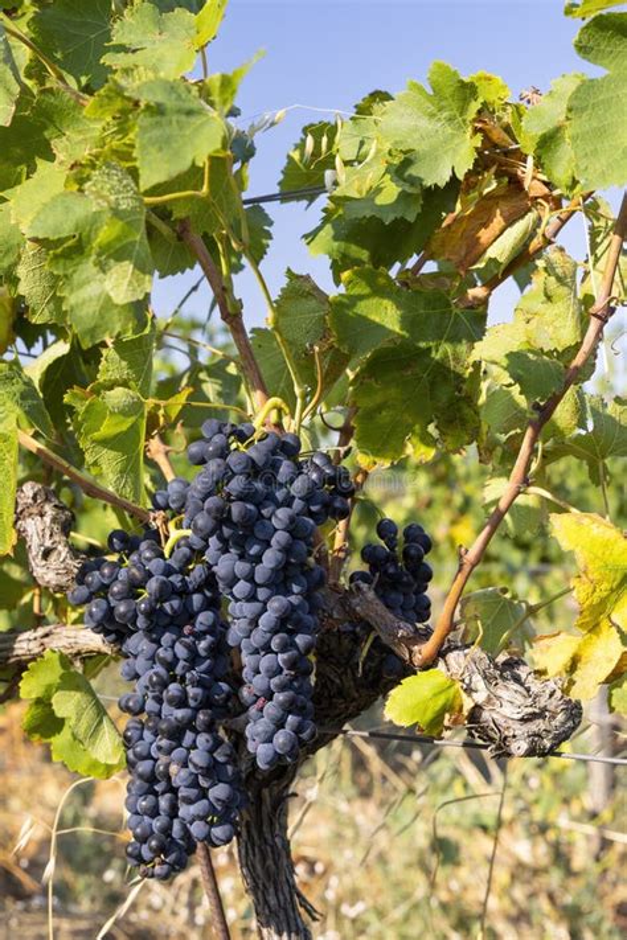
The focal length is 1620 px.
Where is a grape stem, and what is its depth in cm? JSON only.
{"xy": [228, 313], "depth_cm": 101.7}
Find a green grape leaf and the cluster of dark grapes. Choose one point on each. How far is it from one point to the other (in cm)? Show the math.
Green grape leaf: at (396, 315), depth ≈ 102.7 cm
Cluster of dark grapes: at (263, 626), depth ≈ 93.8 cm
Gap in the image plane ≈ 20.5 cm
Depth gap = 102.7 - 93.8 = 8.9 cm
Total distance = √(gap in the image plane² + depth gap²) = √(20.5² + 8.9²) = 22.3 cm
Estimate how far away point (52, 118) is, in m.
1.015
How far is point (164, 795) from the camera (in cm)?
102.3
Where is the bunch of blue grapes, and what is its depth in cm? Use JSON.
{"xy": [168, 693], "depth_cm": 98.8}
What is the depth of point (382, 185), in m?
1.048
